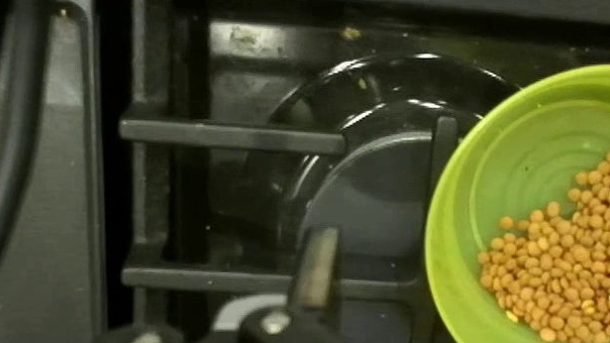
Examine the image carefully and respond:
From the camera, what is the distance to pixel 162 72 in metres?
0.303

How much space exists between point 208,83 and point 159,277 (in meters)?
0.096

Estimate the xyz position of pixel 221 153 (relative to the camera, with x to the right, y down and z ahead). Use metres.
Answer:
(-0.039, -0.009, 0.356)

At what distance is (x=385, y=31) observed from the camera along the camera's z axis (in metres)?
0.327

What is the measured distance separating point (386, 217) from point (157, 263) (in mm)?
96

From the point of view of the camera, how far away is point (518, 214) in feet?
0.882

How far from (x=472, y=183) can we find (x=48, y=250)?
17.1cm

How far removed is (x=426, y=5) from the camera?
0.850 ft

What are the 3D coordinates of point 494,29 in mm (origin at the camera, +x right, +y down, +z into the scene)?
(85, -64, 317)

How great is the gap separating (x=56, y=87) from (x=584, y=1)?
197mm

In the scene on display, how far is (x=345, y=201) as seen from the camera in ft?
1.032

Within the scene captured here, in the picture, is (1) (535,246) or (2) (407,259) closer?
(1) (535,246)

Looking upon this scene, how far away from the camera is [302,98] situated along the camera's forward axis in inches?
13.31

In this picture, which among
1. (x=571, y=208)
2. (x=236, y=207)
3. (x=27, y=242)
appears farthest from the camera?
(x=236, y=207)

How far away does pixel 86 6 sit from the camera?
0.274 meters

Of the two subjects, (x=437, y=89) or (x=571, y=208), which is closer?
(x=571, y=208)

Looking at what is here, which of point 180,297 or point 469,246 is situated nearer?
point 469,246

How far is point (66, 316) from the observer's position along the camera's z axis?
12.38 inches

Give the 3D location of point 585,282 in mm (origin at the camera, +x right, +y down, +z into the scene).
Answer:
(104, 41, 258)

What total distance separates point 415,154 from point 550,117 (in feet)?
0.217

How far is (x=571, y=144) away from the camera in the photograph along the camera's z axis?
0.260 m

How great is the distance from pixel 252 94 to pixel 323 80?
0.034m

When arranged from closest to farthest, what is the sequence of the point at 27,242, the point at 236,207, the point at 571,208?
the point at 571,208 < the point at 27,242 < the point at 236,207
